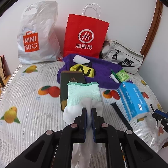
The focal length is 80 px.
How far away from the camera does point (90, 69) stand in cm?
36.1

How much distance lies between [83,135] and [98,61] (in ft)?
1.497

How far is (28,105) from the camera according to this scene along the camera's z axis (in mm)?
204

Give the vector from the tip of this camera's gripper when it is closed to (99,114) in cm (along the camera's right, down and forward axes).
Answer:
(1.9, 0.9, 0.3)

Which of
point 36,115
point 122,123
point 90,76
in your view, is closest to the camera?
point 36,115

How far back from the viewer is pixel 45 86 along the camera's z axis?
27.7cm

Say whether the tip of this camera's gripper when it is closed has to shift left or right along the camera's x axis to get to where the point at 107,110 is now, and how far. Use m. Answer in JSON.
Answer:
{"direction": "right", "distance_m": 0.076}

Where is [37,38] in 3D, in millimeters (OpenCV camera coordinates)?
(-203, -199, 261)

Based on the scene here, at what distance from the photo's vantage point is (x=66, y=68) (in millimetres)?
323

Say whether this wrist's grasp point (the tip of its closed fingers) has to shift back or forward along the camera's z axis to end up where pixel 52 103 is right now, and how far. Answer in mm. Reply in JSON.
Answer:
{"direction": "forward", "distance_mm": 105}

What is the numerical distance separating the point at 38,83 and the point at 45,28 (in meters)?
0.239

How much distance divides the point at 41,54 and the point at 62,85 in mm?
237

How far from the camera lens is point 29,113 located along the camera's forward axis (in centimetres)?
18.7

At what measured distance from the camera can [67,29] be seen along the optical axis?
341 mm

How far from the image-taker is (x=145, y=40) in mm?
529

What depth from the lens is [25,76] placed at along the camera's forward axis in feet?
0.946

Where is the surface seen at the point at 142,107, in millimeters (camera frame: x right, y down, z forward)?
(206, 80, 218)

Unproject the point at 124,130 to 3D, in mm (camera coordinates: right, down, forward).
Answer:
(133, 152, 204)

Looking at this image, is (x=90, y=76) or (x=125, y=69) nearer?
(x=90, y=76)

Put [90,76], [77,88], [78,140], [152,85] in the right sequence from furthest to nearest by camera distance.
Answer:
1. [152,85]
2. [90,76]
3. [77,88]
4. [78,140]

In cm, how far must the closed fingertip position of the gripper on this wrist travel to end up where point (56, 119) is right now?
12.5

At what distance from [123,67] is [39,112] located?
0.541 metres

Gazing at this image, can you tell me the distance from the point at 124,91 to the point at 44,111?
11.80 inches

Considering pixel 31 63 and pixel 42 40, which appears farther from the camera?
pixel 31 63

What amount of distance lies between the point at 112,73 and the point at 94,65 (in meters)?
0.119

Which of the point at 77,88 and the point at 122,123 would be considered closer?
the point at 77,88

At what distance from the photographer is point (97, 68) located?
0.440 meters
